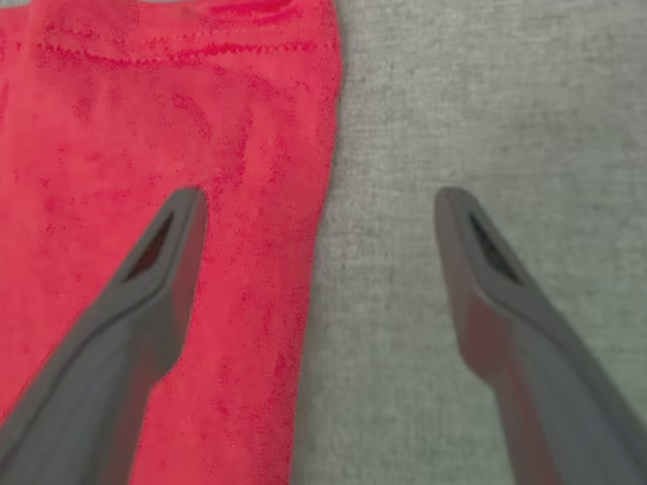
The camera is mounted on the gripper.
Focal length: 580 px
Query: Estimate how far from the lens the surface at (71, 269) is. Tell me briefly.
Result: Roughly 14.9 cm.
Query: Please tell me the depth of the surface at (209, 411) as seen from the camera. Tell me briefly.
Result: 13.8 cm, roughly.
Query: Any idea how far the surface at (574, 134) is from the surface at (319, 334)? Tell me briefly.
Result: My estimate is 7.5 cm.
Query: Can you tell how far the surface at (153, 271) is from the camera? Tell me briefly.
Result: 8.7 cm.
Query: For this image, determine the depth of the surface at (319, 334). Tell me briefly.
Result: Roughly 13.6 cm.
Query: Give the depth of the surface at (41, 289) relative to the camera. Tell me briefly.
Result: Looks like 14.9 cm.
Query: Give me the range from the camera to the surface at (574, 134). Tell me briefly.
Result: Roughly 13.3 cm from the viewpoint.
Query: How far back from the lens is the surface at (623, 45)? Tell me briefly.
Result: Its depth is about 13.5 cm.
